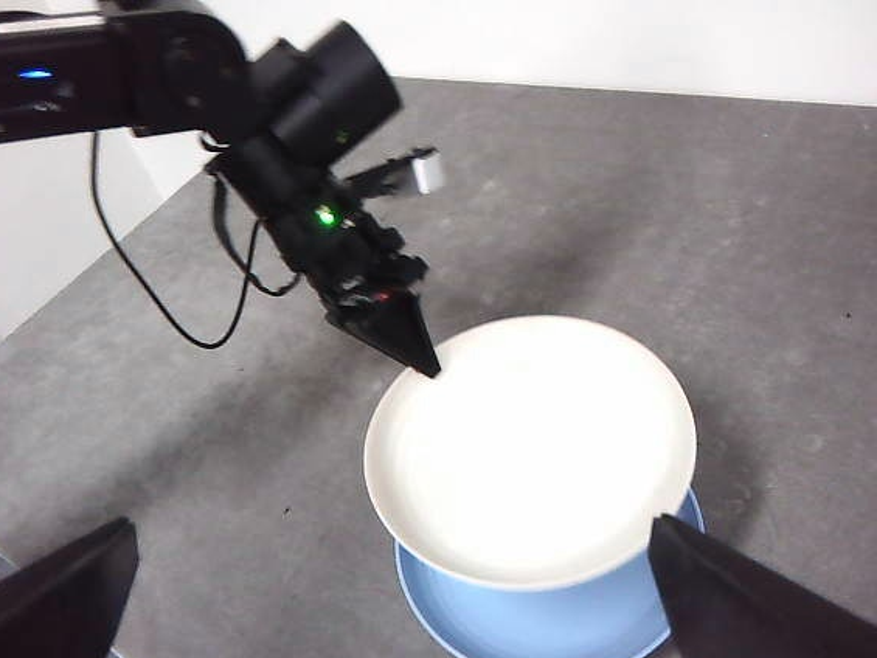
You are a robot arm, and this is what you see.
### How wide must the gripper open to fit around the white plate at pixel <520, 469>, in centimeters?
about 19.8 centimeters

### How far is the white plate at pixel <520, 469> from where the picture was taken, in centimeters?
about 44.7 centimeters

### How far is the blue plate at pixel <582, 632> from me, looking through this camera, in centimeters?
about 43.2 centimeters

